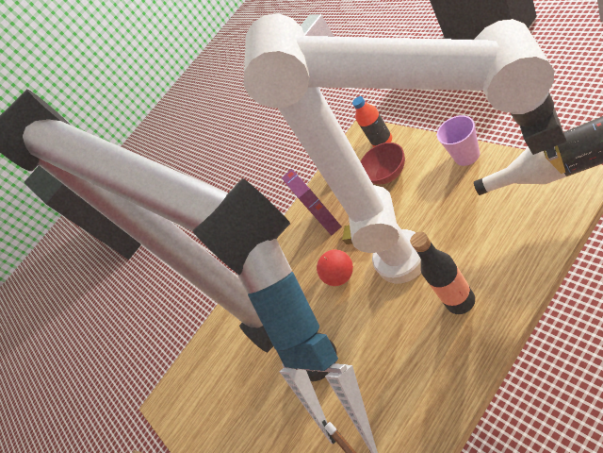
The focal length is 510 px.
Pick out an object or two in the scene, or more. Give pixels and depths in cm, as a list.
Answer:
- box [311, 202]: 119.0 cm
- bowl [383, 162]: 131.3 cm
- bottle [371, 122]: 128.9 cm
- cup [457, 132]: 117.9 cm

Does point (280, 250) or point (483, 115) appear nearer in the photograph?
point (280, 250)

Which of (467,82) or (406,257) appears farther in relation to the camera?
(406,257)

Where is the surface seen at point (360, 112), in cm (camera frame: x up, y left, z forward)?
(28.7, -14.9, 127.9)

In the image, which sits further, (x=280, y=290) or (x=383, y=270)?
(x=383, y=270)

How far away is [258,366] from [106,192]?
0.600 meters

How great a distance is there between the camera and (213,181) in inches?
114.78

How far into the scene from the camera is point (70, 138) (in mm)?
640

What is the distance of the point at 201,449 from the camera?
44.30 inches

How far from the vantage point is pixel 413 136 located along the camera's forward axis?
1322mm

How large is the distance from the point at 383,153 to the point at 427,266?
1.640 ft

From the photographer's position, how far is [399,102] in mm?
2444

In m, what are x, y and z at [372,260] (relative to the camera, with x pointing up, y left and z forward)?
(-0.074, -0.158, 1.126)

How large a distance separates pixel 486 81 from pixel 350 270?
541 millimetres

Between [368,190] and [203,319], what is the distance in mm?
1595

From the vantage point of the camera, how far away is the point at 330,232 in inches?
49.93

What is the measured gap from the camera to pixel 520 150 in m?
1.121

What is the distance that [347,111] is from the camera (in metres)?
2.620
